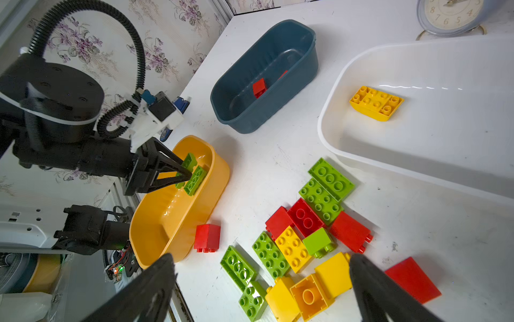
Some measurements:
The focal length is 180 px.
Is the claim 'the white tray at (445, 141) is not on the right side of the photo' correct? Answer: No
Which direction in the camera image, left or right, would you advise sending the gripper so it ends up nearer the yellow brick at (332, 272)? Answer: Right
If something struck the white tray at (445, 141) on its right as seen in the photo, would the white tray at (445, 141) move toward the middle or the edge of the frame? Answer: The middle
